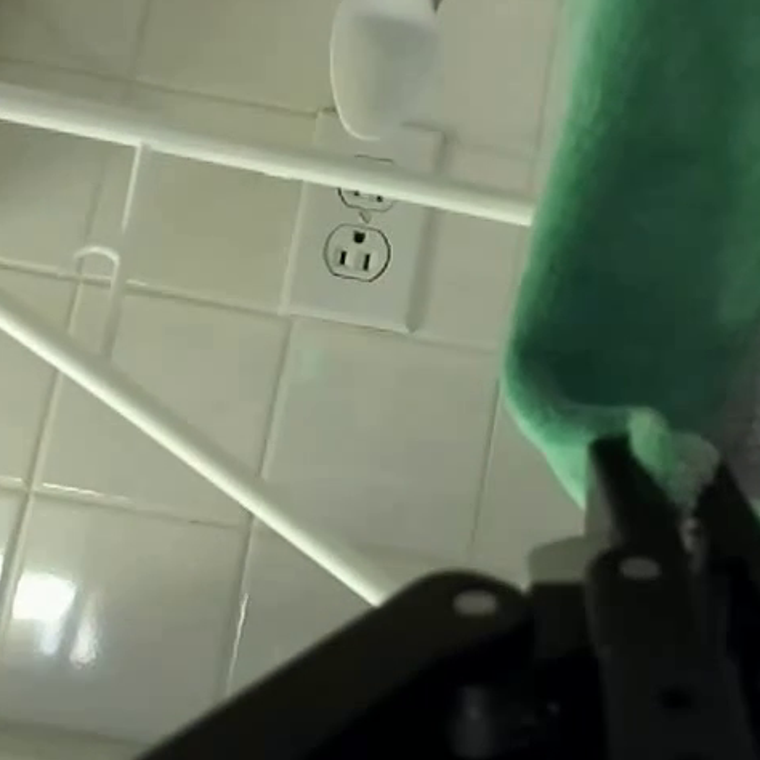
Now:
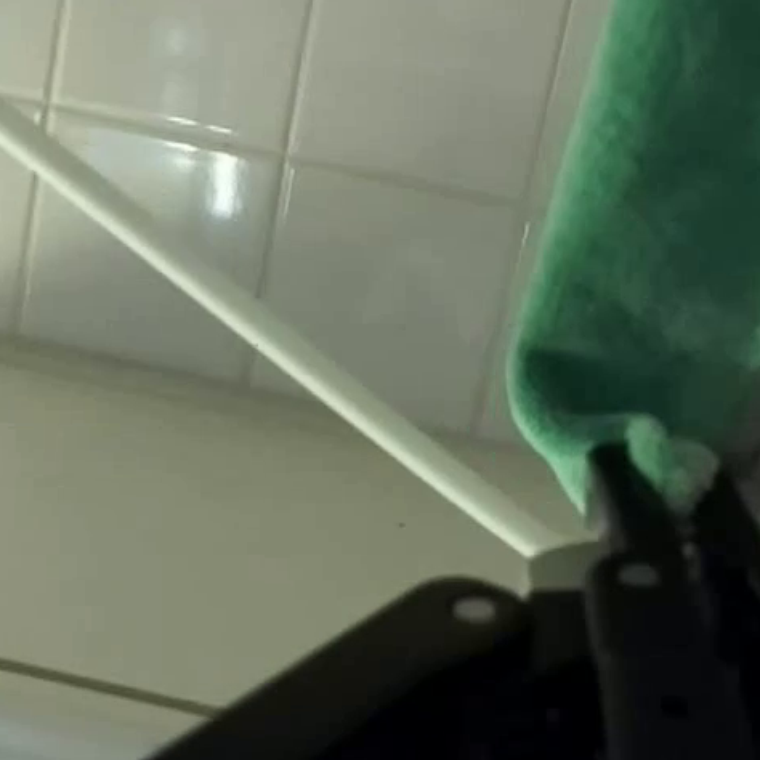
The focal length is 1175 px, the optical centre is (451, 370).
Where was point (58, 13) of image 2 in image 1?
[44, 412]
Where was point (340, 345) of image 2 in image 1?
hidden
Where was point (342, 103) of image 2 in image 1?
[302, 482]
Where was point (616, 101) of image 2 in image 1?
moved
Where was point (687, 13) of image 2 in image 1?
moved
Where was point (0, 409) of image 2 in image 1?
out of view
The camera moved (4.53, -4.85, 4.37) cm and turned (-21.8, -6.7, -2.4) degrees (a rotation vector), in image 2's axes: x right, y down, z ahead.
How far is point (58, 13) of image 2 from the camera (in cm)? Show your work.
Match in image 1: (44, 412)
Lens distortion: small
Corrected for the turn = (44, 412) rotated by (21.8, 6.7, 2.4) degrees = (182, -61)
Disparity in x = 182 - 58 = 124 px
Pixels from centre = 182 - 451 = -269 px
Depth = (focal length × move right - pixels from centre × move ahead) / disparity = (1175 × 4.53 - (-269) × 4.37) / 124 = (5322.75 - (-1175.53)) / 124 = 6498.28 / 124 = 52.4 cm
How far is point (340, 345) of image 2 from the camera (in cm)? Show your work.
Match in image 1: hidden, so can't triangulate
Depth by eye ≈ 54.2 cm
